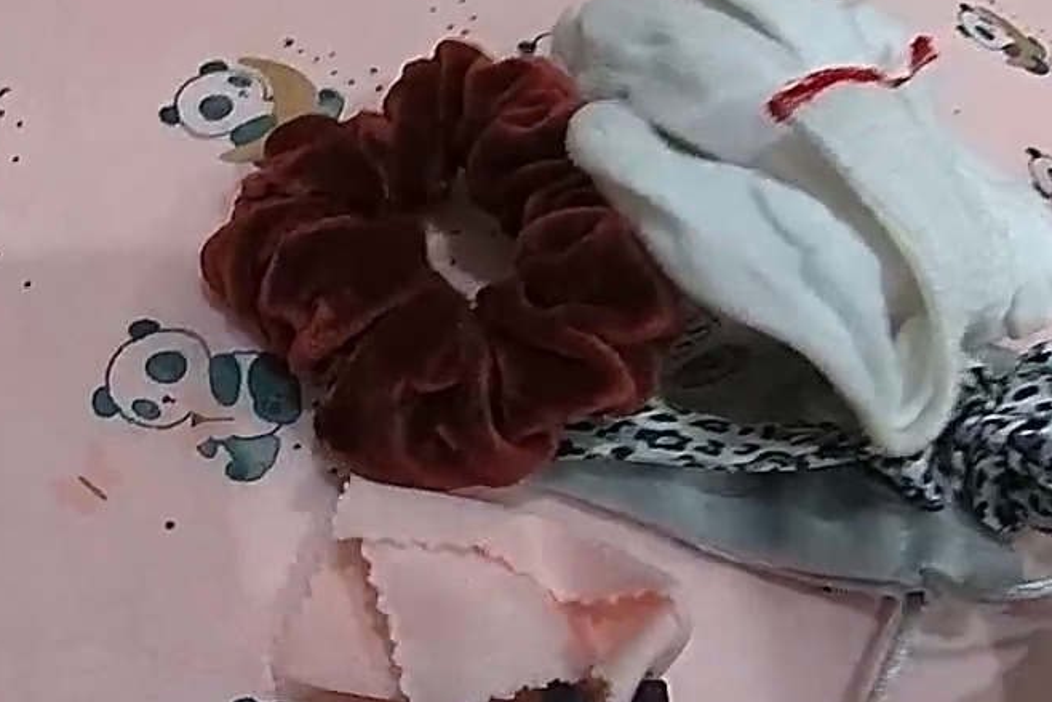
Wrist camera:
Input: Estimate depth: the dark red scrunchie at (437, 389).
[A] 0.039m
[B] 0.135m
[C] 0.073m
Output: [B] 0.135m
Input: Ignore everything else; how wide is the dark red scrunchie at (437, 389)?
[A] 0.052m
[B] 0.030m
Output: [A] 0.052m
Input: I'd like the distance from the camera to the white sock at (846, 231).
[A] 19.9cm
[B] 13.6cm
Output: [B] 13.6cm
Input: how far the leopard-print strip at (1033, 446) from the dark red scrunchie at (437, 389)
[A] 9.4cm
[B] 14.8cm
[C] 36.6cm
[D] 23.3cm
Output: [A] 9.4cm
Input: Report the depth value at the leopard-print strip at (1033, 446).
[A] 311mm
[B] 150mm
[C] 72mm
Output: [B] 150mm
